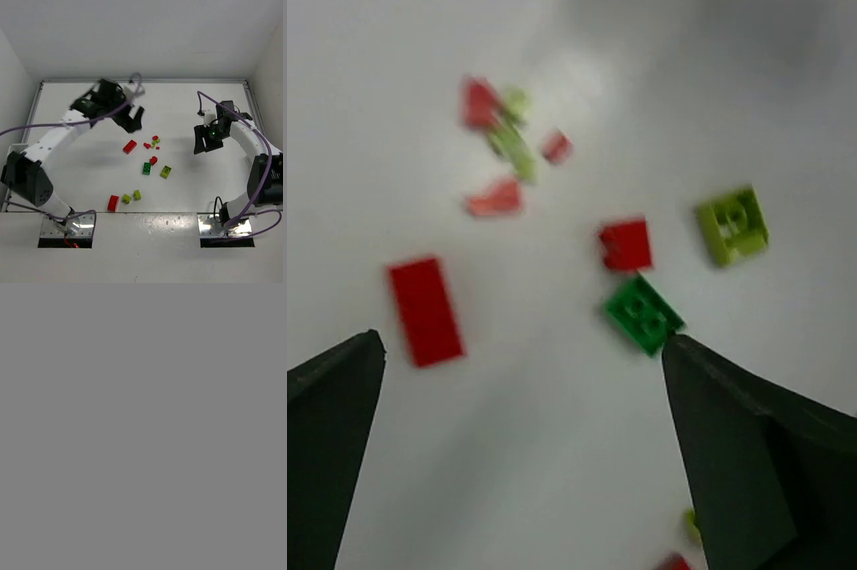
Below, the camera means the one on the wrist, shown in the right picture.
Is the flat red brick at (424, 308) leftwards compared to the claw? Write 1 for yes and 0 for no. 1
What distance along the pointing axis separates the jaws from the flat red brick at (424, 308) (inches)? 4.1 inches
